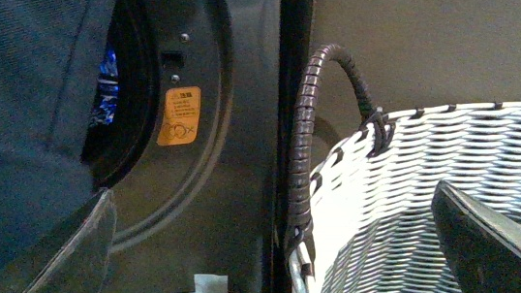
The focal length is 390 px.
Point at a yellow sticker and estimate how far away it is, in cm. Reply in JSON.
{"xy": [179, 117], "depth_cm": 35.5}
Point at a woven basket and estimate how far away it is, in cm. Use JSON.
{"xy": [387, 191], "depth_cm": 36.1}
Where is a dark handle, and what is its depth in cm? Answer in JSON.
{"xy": [310, 133], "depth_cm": 20.0}
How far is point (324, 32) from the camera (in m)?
0.32
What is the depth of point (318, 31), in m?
0.32
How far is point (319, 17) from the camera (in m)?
0.32
